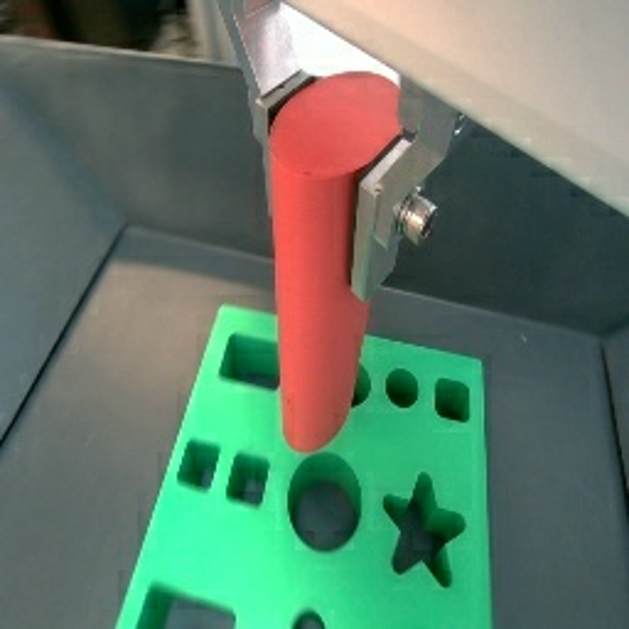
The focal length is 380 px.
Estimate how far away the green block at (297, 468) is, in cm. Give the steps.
Real size ≈ 23.3 cm
Opposite edges: (168, 468), (485, 468)
Apparent size = 485 − 168 = 317 px
Depth = focal length × real size / apparent size = 380 × 23.3 / 317 = 27.9 cm
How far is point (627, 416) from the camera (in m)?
0.327
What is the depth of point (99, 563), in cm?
30.3
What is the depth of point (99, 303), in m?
0.420
